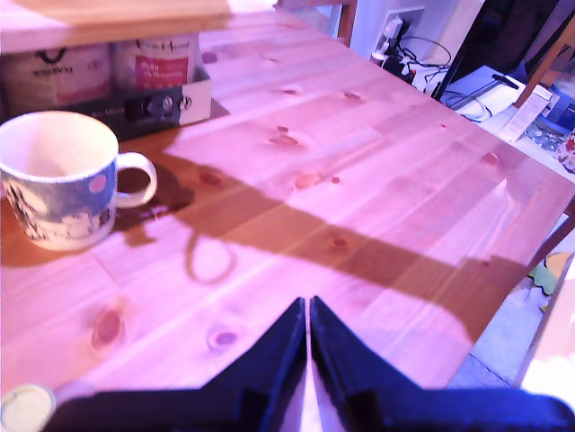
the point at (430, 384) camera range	33.3 centimetres.
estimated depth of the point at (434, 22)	194.9 centimetres.
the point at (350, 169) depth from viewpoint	53.0 centimetres.
